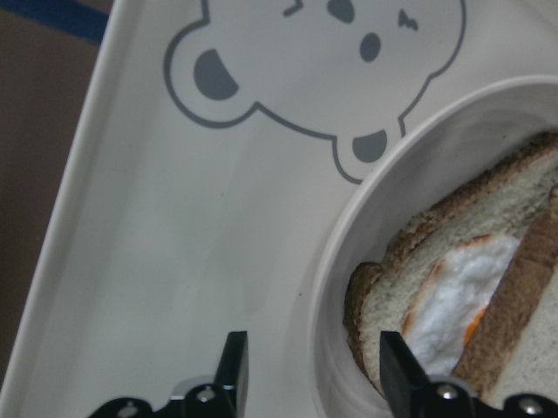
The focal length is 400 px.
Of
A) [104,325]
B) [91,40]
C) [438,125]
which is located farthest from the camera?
[438,125]

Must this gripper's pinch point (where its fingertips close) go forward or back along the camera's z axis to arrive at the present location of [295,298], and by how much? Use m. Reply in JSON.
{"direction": "forward", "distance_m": 0.021}

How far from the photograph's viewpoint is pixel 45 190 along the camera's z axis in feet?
0.441

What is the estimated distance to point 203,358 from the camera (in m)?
0.172

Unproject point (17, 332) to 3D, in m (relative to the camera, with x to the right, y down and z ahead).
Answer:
(-0.094, 0.043, 0.144)

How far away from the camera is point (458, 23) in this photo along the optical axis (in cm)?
17.0

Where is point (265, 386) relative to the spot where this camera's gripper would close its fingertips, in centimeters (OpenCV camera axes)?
(-2.0, 2.5, 2.8)

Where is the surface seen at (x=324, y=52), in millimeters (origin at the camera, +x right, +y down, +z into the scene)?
(16, -60, 153)

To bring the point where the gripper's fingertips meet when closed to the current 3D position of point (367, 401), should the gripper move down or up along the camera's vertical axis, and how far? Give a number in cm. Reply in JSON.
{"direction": "down", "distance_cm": 4.5}

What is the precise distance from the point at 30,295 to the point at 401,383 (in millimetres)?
126

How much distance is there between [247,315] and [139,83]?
0.334ft

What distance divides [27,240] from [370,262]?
0.136 m

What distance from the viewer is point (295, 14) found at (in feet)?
0.476

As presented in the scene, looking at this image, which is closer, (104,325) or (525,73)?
(104,325)

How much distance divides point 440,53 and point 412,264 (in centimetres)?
9.1

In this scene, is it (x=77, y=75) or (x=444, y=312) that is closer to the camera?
(x=77, y=75)

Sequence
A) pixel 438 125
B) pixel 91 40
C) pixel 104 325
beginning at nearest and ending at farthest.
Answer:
pixel 91 40, pixel 104 325, pixel 438 125

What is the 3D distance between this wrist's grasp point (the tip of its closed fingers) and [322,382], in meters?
0.050

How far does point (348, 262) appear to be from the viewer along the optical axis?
0.183 metres

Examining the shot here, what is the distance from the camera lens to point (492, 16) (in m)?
0.176

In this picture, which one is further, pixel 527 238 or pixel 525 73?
pixel 525 73

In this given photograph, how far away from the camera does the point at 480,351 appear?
162 millimetres

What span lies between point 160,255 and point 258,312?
5.0 cm

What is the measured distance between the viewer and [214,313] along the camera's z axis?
6.61 inches

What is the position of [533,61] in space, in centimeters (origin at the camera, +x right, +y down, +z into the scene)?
(11.9, -7.1, 19.1)

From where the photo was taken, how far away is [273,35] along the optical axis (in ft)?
0.474

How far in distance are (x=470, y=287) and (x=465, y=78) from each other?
0.093 metres
